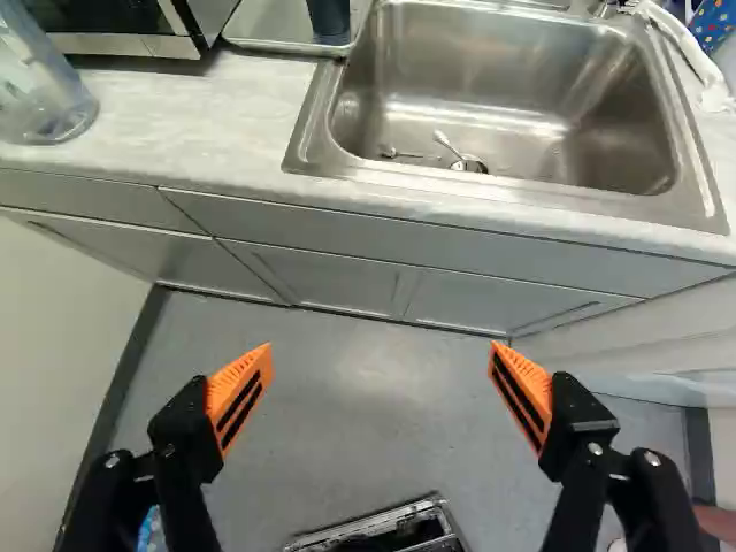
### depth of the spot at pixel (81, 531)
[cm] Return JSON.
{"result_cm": 7.6}

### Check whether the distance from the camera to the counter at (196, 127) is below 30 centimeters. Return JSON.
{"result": false}

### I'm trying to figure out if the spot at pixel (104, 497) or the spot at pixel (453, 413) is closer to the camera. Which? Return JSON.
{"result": "spot at pixel (104, 497)"}

